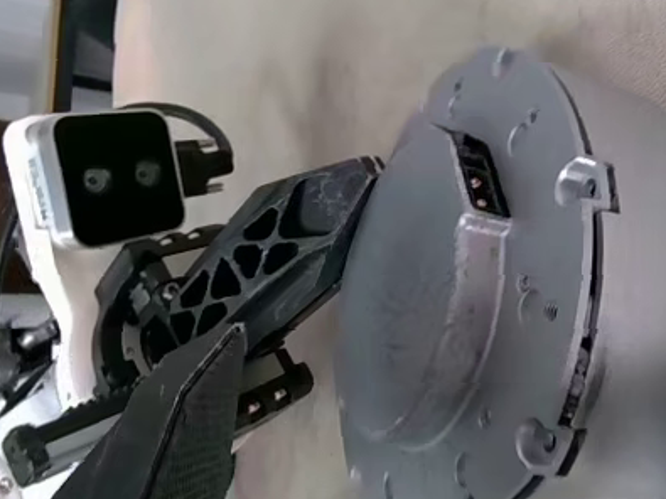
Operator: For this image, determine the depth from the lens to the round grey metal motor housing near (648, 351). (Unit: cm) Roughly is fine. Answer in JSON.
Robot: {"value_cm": 8}
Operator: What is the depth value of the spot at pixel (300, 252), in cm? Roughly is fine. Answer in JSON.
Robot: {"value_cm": 14}
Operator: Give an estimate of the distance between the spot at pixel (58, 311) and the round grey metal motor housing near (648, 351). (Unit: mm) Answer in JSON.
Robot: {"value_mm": 164}
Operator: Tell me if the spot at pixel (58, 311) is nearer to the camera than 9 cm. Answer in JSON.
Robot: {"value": false}
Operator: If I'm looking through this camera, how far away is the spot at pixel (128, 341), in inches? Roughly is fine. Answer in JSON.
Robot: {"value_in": 7}
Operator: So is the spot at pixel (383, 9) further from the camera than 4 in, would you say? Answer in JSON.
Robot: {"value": true}
